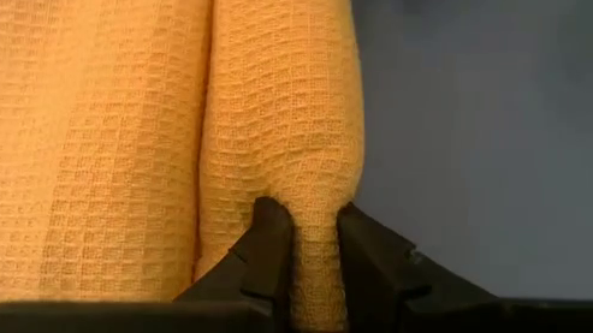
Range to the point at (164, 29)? 10.2 centimeters
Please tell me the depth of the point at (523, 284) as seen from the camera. 12.4 centimeters
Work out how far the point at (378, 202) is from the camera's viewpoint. 11.9 centimeters
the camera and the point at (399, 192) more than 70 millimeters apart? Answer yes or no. yes
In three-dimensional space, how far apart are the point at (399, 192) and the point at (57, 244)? 9.4 centimeters
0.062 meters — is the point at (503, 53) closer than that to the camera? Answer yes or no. no
